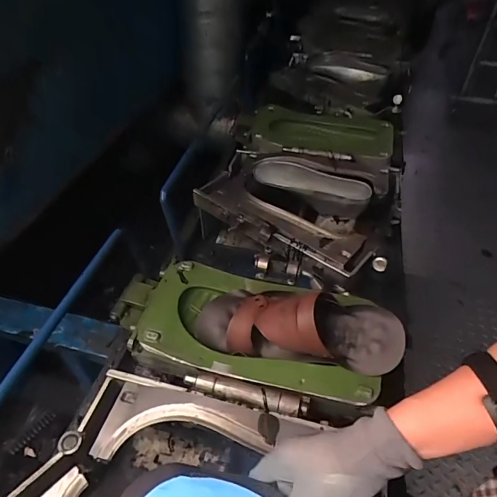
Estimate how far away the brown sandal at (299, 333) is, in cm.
54.5
